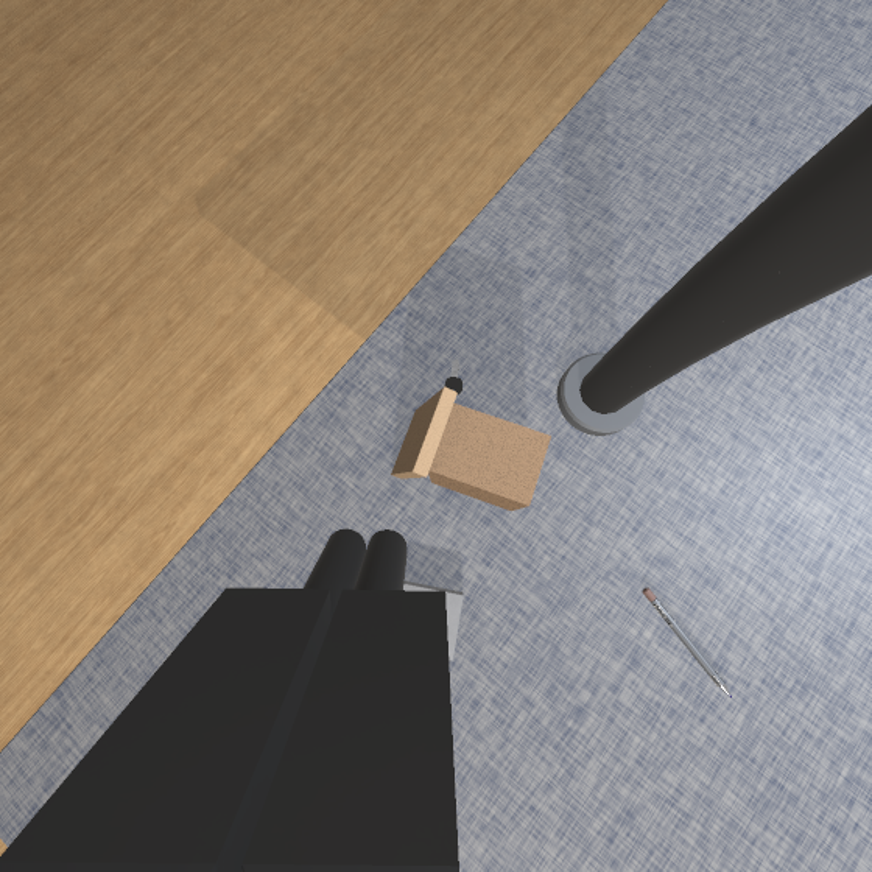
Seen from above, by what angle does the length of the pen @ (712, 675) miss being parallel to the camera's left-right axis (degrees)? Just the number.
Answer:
54
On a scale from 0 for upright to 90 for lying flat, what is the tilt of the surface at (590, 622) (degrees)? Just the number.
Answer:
90
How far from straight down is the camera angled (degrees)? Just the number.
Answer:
12
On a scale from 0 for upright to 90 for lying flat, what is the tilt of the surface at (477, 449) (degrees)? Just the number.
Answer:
90
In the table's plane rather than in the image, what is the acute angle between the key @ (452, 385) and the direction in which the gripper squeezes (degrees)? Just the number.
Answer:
84
